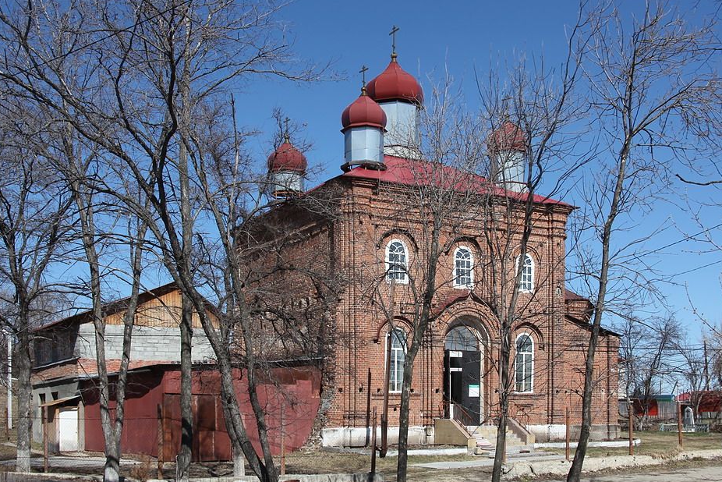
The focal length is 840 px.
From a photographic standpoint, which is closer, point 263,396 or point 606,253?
point 606,253

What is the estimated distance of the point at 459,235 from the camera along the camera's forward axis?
17.5m

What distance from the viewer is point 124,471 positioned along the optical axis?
21295 millimetres

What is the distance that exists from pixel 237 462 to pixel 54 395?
17524mm

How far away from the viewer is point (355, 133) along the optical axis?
3006cm

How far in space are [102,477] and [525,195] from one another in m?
12.3

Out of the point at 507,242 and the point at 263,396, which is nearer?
the point at 507,242

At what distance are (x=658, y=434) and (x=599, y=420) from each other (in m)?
6.97

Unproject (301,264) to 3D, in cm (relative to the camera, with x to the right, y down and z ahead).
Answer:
(-129, 51, 1821)

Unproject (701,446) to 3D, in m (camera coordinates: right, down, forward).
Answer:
(12.03, 7.26, 29.42)

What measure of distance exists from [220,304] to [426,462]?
10.2 metres

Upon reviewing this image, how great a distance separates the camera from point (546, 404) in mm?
31042

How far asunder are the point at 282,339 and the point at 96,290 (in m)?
4.54

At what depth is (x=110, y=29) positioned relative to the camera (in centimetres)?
981

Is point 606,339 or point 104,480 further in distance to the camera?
point 606,339

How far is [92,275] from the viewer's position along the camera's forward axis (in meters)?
17.6

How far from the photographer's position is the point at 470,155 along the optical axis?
15071 mm

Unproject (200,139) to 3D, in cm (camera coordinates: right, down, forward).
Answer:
(-272, -172, 1438)

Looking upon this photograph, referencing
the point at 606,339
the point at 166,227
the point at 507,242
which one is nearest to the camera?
the point at 166,227

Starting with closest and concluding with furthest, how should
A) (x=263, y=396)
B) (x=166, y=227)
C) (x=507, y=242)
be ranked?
(x=166, y=227) < (x=507, y=242) < (x=263, y=396)

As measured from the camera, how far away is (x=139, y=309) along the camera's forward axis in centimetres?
3269

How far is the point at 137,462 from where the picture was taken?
2377 centimetres

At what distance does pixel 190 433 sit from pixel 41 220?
4855 mm
